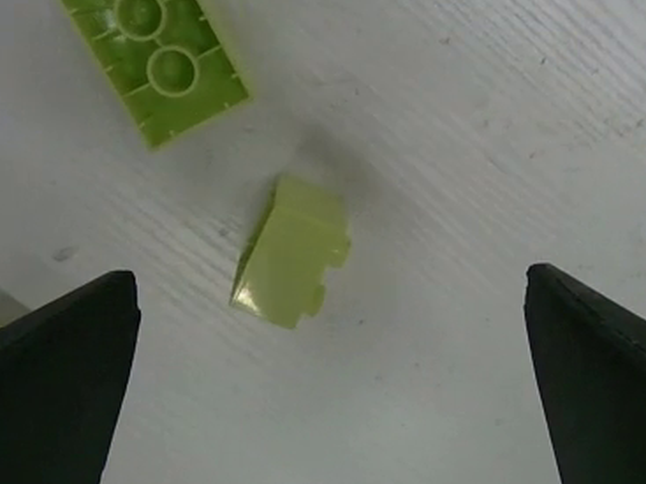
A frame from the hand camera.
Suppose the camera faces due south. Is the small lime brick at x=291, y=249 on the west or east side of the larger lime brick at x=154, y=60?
west
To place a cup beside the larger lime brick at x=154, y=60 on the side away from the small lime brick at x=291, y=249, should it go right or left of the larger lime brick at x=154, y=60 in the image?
left
